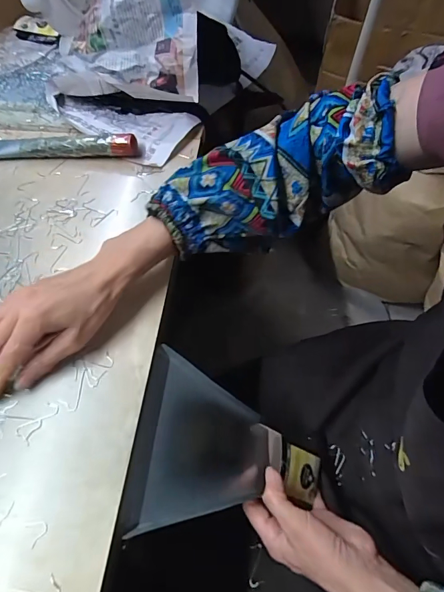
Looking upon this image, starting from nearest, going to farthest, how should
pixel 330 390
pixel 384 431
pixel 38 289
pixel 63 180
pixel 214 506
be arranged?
pixel 38 289, pixel 214 506, pixel 384 431, pixel 63 180, pixel 330 390

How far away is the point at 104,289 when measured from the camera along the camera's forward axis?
0.328 meters

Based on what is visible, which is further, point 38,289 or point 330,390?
point 330,390

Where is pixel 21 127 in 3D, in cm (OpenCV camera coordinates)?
(-28.6, -23.9, 50.3)

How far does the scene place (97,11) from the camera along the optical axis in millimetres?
439

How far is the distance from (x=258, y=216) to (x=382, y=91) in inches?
5.23

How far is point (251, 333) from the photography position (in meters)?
1.179

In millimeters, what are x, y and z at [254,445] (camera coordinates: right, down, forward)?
(33, 155, 428)

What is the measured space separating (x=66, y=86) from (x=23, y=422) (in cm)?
43.9

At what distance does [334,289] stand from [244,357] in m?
0.335

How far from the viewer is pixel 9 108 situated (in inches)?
20.72

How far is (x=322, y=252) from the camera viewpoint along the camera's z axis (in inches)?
41.83

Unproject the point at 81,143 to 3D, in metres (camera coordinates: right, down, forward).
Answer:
(-0.177, -0.192, 0.453)

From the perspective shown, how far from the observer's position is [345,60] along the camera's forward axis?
0.969 m

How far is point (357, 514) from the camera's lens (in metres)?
0.459

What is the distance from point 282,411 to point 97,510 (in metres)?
0.272

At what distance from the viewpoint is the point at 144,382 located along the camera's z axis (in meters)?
0.347

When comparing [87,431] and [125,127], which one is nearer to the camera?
[87,431]

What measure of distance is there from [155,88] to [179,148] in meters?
0.080

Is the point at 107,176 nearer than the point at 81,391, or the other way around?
the point at 81,391

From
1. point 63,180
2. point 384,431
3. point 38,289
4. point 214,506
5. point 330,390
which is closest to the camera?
point 38,289

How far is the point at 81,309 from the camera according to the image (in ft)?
1.053

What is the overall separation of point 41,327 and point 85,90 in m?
0.359
